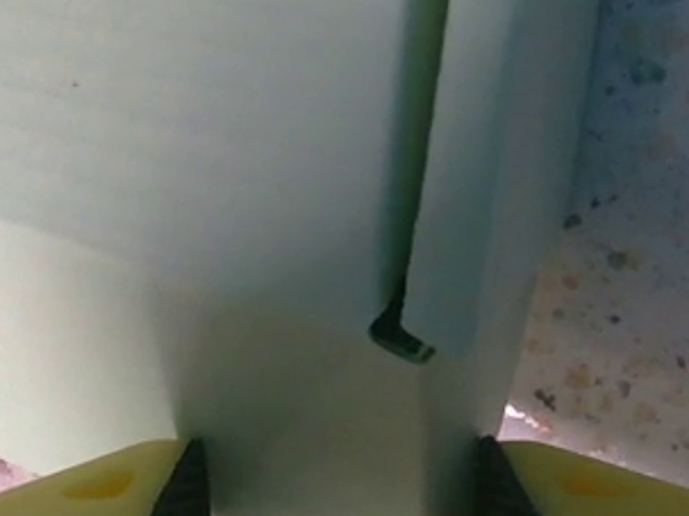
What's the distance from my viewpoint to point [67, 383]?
Roughly 99 millimeters.
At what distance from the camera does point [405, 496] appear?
Roughly 85 millimeters.
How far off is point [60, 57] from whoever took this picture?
Roughly 80 millimeters.
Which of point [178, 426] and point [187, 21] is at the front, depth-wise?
Point [187, 21].
